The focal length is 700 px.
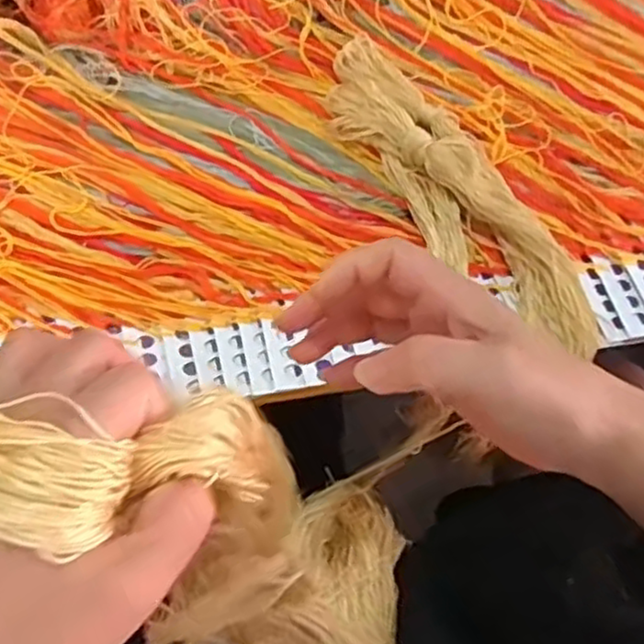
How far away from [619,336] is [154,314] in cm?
31.6

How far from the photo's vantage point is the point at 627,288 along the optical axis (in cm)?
51.0

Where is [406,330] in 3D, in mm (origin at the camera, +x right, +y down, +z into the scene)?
(40, 3, 343)

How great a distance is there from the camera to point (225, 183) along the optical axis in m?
0.51

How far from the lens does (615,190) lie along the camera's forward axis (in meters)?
0.54

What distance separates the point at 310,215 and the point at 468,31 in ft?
0.70

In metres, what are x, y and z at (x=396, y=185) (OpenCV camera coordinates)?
(0.054, -0.104, 0.519)

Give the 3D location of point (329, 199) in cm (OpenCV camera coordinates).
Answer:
(0.4, -9.2, 51.5)

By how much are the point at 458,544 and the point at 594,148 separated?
318 millimetres

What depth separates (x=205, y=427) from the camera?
0.24 m

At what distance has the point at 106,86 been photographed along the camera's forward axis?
520 millimetres

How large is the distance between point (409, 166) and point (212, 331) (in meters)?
0.19

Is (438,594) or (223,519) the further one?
(438,594)

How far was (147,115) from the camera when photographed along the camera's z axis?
1.702 feet

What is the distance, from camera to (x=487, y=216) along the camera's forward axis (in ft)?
1.65

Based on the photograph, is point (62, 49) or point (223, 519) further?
point (62, 49)

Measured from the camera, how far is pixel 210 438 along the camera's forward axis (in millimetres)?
236

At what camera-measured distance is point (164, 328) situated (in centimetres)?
47.3

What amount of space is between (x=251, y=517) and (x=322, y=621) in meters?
0.18

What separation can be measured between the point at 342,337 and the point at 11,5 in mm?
417
